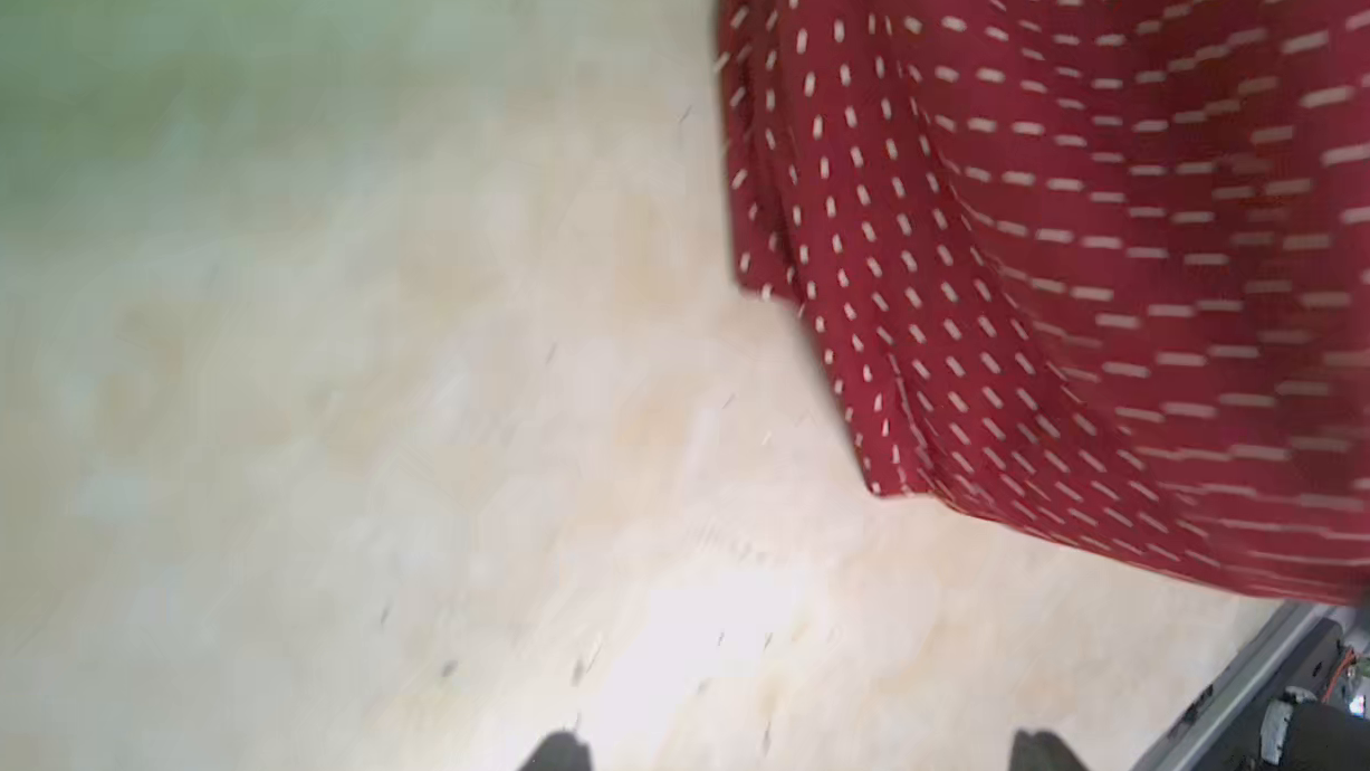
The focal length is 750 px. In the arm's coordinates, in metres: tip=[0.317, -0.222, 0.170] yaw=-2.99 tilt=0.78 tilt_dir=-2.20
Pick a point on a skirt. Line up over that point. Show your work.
Skirt: at (1132, 88)
Where the gripper would land: (475, 523)
Error right in the picture: about 0.112 m
Error up in the picture: about 0.103 m
Picture right, in the arm's axes = (cos(yaw), sin(yaw)) = (cos(-2.99), sin(-2.99)) = (-0.989, -0.151)
Picture up, in the arm's axes = (-sin(yaw), cos(yaw)) = (0.151, -0.989)
Move = error right * picture right + error up * picture up = 0.112 * (-0.989, -0.151) + 0.103 * (0.151, -0.989) = (-0.095, -0.119) m
New position = tip + move = (0.317, -0.222) + (-0.095, -0.119) = (0.222, -0.341) m
Length of the move = sqrt((-0.095)^2 + (-0.119)^2) = 0.152 m
Lined up before the move (within 0.02 m)? 0.152 >= 0.02, so no
